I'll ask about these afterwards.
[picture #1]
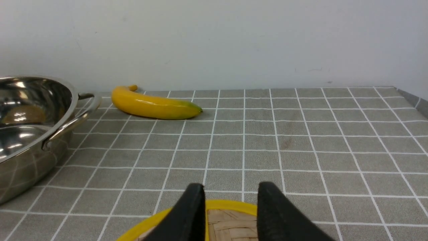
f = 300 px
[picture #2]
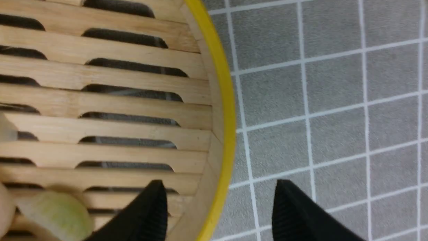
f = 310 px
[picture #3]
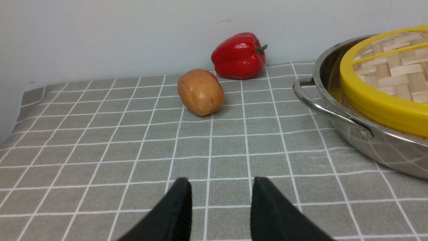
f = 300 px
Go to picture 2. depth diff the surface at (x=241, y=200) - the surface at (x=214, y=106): 4.7 centimetres
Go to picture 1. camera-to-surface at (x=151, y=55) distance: 55.9 centimetres
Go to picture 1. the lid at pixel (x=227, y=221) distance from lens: 29.8 centimetres
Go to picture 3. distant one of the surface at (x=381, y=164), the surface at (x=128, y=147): the surface at (x=128, y=147)
